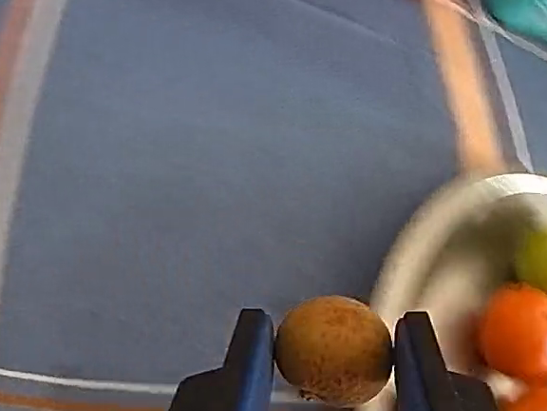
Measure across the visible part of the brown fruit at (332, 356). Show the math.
Real span ≈ 2.3 cm
Opposite edges: (321, 401), (348, 298)
Span in pixels = √((348 - 321)² + (401 - 298)²) = 106 px
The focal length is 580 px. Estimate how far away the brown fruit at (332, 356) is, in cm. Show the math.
Distance from the camera = focal length × real span / span in pixels = 580 × 2.3 / 106 = 12.6 cm
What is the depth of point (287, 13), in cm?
25.3
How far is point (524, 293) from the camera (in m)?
0.226
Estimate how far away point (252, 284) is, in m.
0.192
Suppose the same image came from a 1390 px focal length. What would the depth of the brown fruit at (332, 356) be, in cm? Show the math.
Distance from the camera = focal length × real span / span in pixels = 1390 × 2.3 / 106 = 30.2 cm
